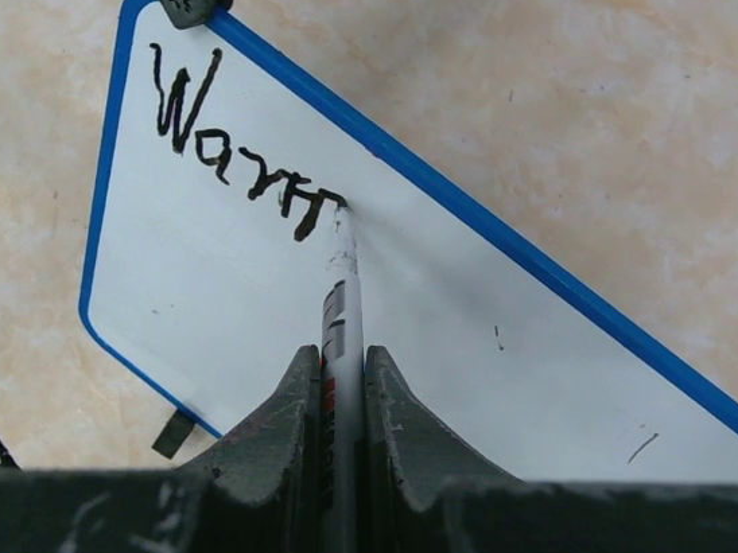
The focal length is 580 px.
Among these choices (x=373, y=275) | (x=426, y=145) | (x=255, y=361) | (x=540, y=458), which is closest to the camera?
(x=373, y=275)

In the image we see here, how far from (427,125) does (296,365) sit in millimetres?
258

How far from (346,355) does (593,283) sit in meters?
0.264

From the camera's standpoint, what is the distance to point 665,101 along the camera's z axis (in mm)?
353

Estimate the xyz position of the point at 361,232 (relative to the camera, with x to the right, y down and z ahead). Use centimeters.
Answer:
(-0.2, -1.4, 18.4)

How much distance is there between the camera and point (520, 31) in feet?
1.151

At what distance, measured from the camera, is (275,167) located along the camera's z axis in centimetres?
18.5

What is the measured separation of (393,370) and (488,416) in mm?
106

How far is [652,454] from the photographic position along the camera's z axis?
0.629 feet

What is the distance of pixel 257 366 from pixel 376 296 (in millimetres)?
85

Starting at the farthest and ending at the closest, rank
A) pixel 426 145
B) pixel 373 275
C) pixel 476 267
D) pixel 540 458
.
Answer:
pixel 426 145, pixel 540 458, pixel 373 275, pixel 476 267

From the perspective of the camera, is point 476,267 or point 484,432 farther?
point 484,432

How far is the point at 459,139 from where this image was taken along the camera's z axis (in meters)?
0.347

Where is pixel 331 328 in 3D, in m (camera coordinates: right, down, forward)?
(-0.009, 0.012, 0.136)

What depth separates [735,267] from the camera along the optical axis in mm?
351

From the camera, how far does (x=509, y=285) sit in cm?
17.1

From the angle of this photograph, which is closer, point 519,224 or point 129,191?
point 129,191

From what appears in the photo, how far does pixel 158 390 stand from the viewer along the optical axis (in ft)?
1.032

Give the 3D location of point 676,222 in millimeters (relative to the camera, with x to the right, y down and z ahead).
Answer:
(186, -32, 351)

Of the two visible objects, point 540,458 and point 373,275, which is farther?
point 540,458

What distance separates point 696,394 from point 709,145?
241mm

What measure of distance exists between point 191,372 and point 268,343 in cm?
6.7

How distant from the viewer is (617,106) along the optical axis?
35.2 centimetres
